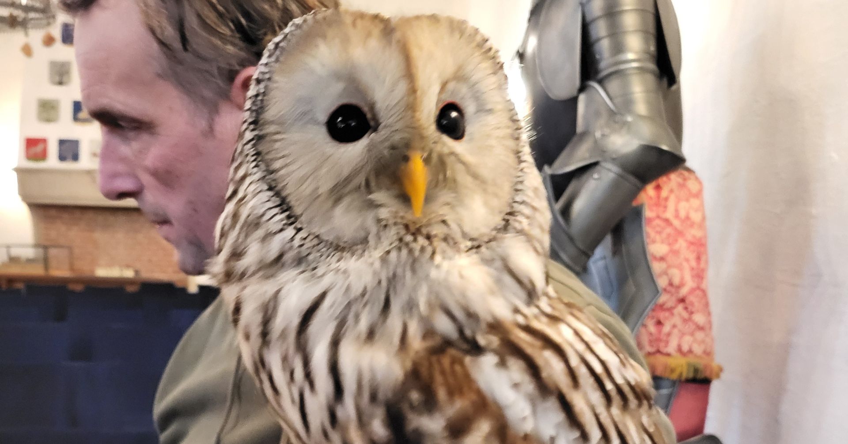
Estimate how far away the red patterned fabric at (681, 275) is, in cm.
82.5
